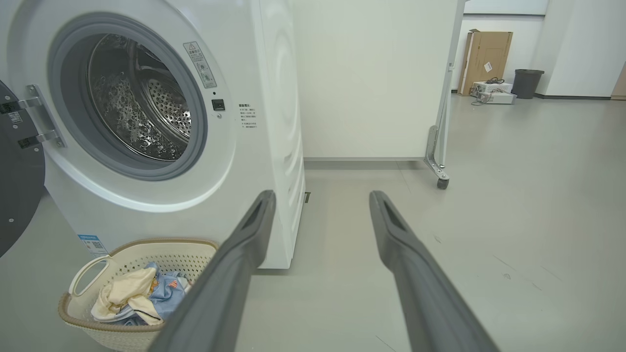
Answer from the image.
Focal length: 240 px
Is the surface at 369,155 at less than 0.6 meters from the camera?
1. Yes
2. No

2

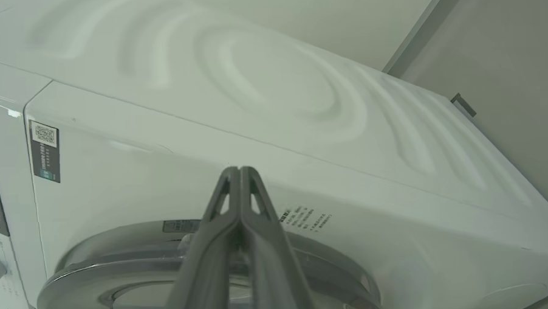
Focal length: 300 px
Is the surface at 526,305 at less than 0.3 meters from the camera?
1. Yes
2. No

2

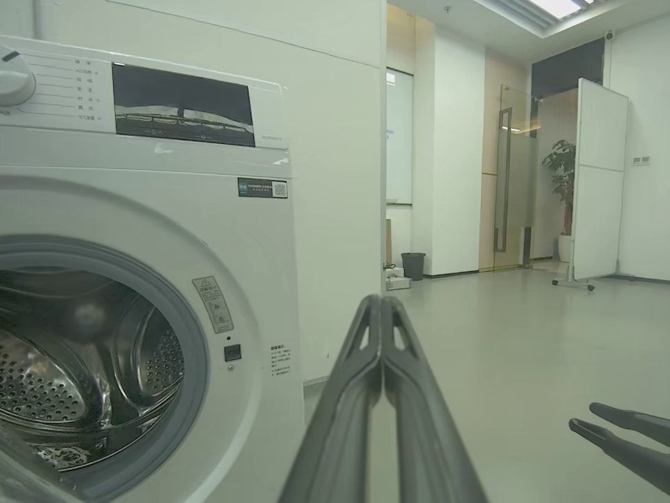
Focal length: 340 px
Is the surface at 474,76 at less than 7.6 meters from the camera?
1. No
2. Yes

2

